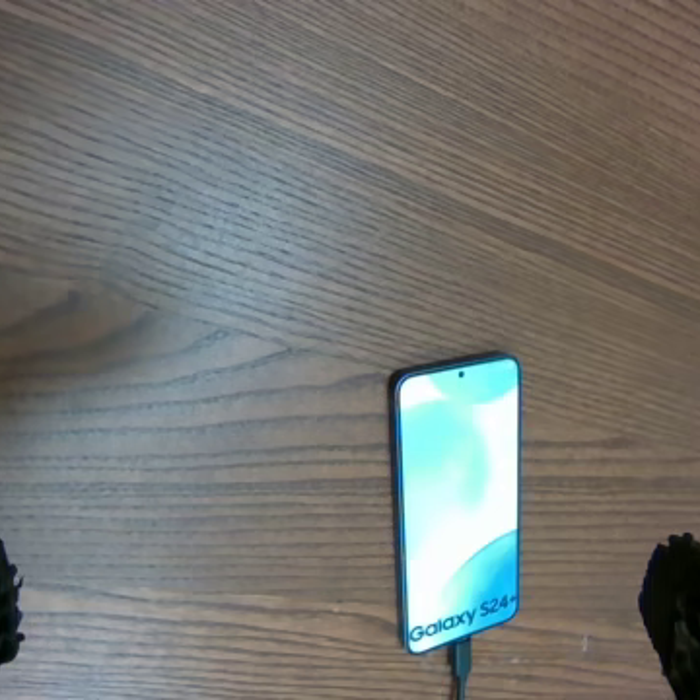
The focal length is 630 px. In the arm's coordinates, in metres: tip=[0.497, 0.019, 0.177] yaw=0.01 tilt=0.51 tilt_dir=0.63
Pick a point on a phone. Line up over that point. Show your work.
Phone: at (457, 397)
Where the gripper would land: (130, 363)
Error right in the picture ~ 0.156 m
Error up in the picture ~ -0.027 m
Picture right, in the arm's axes = (cos(yaw), sin(yaw)) = (cos(0.01), sin(0.01)) = (1.000, 0.010)
Picture up, in the arm's axes = (-sin(yaw), cos(yaw)) = (-0.010, 1.000)
Move = error right * picture right + error up * picture up = 0.156 * (1.000, 0.010) + (-0.027) * (-0.010, 1.000) = (0.156, -0.025) m
New position = tip + move = (0.497, 0.019) + (0.156, -0.025) = (0.653, -0.006) m
Length of the move = sqrt(0.156**2 + (-0.025)**2) = 0.158 m
Already lined up (within 0.02 m)? 0.158 >= 0.02, so no
